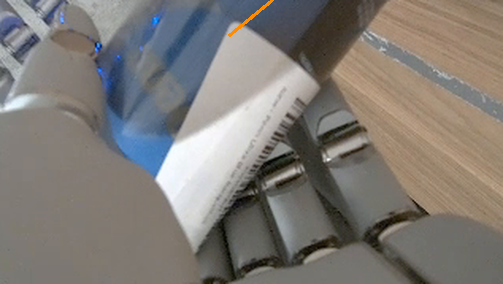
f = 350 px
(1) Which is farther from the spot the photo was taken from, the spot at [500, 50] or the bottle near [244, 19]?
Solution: the spot at [500, 50]
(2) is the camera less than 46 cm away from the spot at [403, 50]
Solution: yes
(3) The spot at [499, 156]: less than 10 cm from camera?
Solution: no
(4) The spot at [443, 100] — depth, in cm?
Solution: 31.4 cm
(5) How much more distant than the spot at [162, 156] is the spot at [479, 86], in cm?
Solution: 17.8 cm
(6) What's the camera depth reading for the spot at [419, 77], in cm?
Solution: 32.1 cm
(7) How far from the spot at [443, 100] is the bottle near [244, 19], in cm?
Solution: 27.3 cm
